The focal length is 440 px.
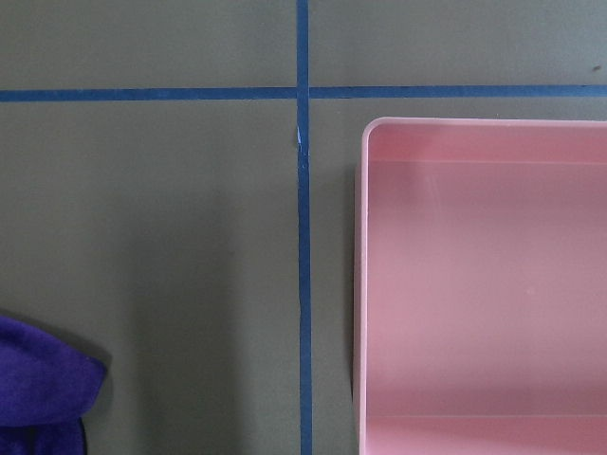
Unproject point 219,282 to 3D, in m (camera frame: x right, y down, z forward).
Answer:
(-0.073, 0.049, 0.378)

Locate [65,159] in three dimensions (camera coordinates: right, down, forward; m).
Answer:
(-0.205, -0.057, 0.376)

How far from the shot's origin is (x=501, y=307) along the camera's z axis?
0.38 m

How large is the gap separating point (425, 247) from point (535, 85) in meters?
0.17

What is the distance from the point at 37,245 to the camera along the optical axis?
0.38 metres

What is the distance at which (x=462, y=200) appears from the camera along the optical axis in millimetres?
378

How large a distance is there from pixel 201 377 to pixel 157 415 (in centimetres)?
5.0

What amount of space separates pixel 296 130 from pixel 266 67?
6.0 centimetres

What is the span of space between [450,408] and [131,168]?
344mm

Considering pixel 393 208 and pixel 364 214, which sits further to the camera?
pixel 393 208

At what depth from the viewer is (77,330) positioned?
1.238 feet

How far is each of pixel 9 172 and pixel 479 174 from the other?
0.40 meters

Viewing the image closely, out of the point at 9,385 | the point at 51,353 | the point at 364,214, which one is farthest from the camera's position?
the point at 51,353

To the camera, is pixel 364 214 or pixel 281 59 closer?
pixel 364 214

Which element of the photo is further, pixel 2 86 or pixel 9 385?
pixel 2 86

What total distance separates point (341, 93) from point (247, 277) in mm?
179

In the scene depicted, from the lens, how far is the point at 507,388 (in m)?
0.38

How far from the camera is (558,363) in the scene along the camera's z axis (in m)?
0.38

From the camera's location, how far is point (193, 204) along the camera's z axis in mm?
378

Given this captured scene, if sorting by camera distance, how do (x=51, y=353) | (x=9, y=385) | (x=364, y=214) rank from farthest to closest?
(x=51, y=353), (x=9, y=385), (x=364, y=214)

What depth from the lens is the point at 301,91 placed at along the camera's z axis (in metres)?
0.38

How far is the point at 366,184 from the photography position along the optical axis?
278mm

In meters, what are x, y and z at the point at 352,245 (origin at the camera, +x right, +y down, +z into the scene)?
(0.041, 0.017, 0.379)
